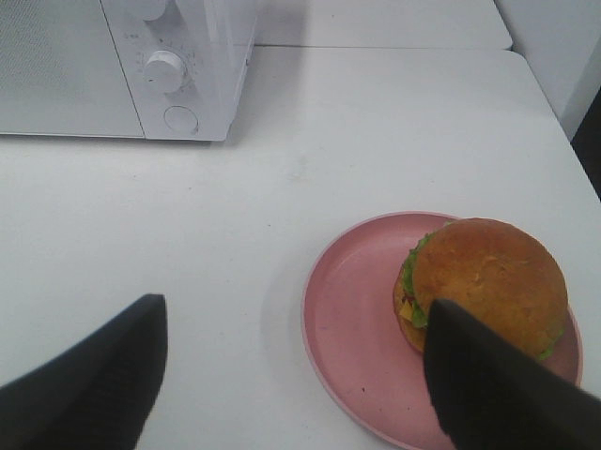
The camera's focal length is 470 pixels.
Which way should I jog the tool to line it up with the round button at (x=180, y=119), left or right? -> left
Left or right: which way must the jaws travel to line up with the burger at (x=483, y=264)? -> right
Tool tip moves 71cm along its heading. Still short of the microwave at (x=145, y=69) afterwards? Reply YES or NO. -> NO
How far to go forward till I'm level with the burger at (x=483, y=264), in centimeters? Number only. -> 15.2
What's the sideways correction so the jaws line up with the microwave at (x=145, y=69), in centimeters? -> 14.0 left
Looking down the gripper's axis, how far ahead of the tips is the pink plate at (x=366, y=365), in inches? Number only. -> 7.0
